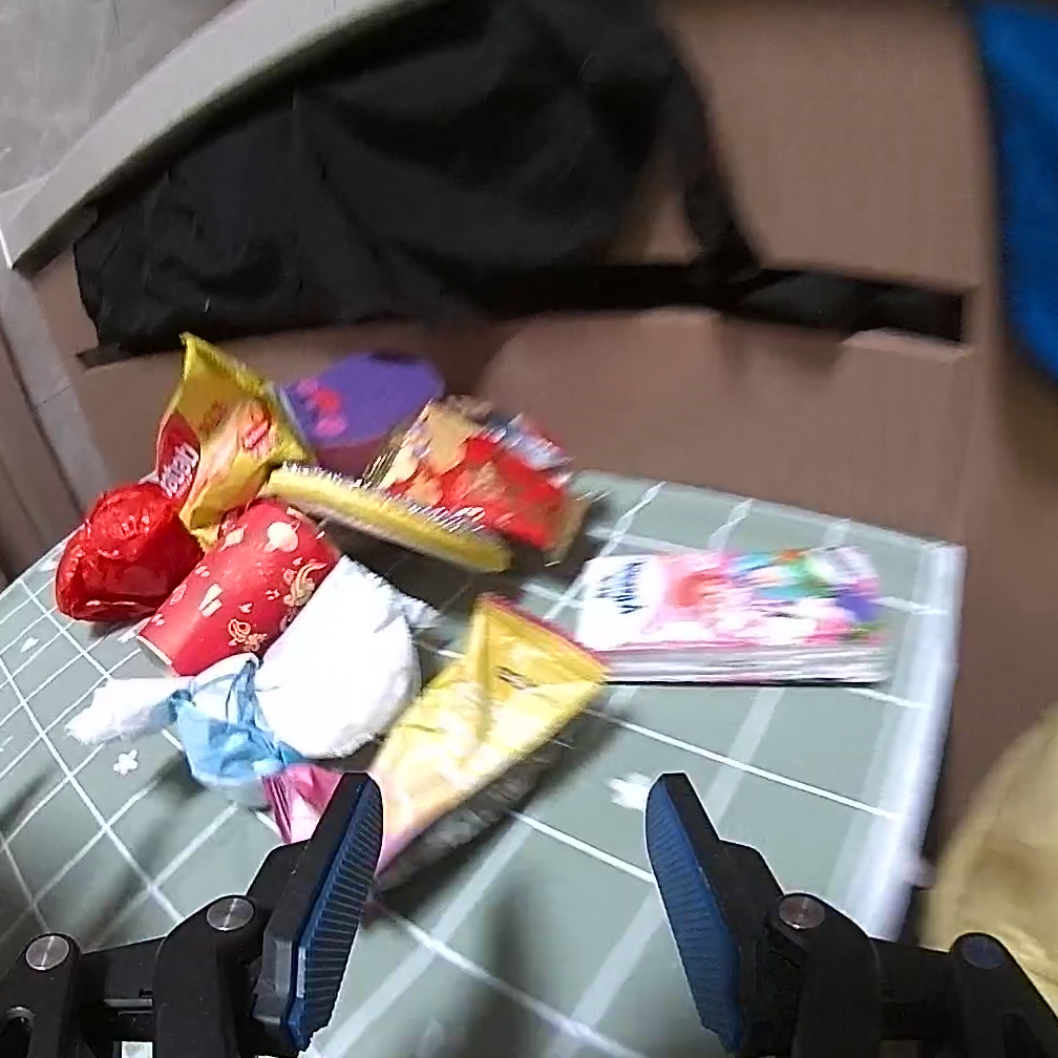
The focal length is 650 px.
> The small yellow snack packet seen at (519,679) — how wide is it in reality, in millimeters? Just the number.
46
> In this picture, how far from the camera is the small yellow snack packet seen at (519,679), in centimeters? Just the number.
19.6
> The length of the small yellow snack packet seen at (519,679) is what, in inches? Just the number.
3.5
